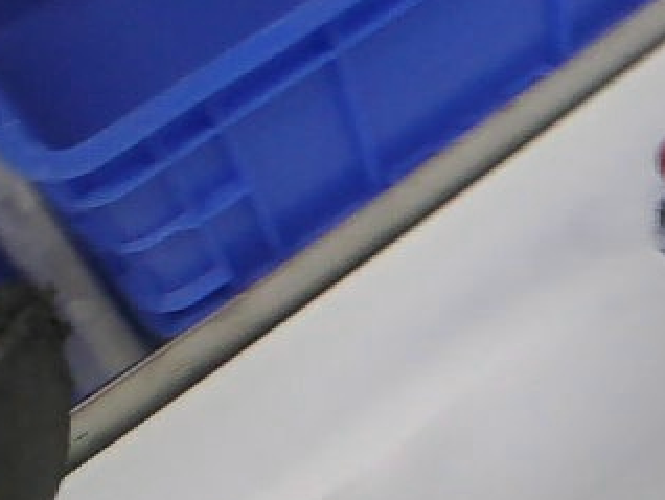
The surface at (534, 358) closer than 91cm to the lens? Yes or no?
Yes
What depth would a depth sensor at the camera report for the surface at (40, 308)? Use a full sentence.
In this image, the depth of the surface at (40, 308) is roughly 11.3cm.
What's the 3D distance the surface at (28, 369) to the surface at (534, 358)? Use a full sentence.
As the crow flies, the surface at (28, 369) to the surface at (534, 358) is 42.5cm.
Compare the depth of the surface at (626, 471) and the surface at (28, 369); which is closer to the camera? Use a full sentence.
Between the surface at (626, 471) and the surface at (28, 369), the lens is nearest to the surface at (28, 369).
